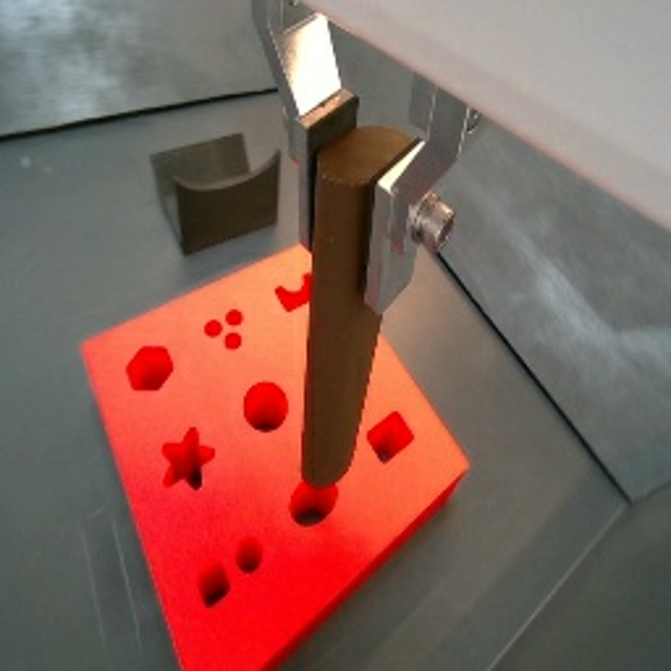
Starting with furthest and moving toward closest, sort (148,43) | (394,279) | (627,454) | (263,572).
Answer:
(148,43)
(627,454)
(263,572)
(394,279)

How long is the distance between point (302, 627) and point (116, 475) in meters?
0.181

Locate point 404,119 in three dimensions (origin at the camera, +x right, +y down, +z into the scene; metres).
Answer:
(0.111, -0.235, 0.585)

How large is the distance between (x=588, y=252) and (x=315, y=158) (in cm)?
42.2

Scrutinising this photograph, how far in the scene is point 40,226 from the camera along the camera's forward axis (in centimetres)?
45.1

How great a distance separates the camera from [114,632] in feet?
0.914

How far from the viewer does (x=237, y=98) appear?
0.643m

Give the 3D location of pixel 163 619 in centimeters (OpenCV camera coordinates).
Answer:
(-11.6, 14.9, 28.7)

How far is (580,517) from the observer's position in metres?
0.374

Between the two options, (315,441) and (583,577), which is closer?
(315,441)

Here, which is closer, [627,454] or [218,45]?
[627,454]

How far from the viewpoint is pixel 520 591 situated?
333 mm

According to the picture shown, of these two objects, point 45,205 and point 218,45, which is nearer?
point 45,205

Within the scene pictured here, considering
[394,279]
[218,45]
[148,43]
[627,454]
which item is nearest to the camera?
[394,279]

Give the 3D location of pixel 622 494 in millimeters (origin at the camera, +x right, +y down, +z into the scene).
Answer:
(285, 113, 393)

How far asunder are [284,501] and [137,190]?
371 millimetres

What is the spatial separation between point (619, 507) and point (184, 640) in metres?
0.391

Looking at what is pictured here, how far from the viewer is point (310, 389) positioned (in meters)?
0.182

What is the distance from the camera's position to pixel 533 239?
47.0 centimetres

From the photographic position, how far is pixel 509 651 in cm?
30.7

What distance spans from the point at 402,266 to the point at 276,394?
0.228 metres

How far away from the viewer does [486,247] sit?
0.495 metres

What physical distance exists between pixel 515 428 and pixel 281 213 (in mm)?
330
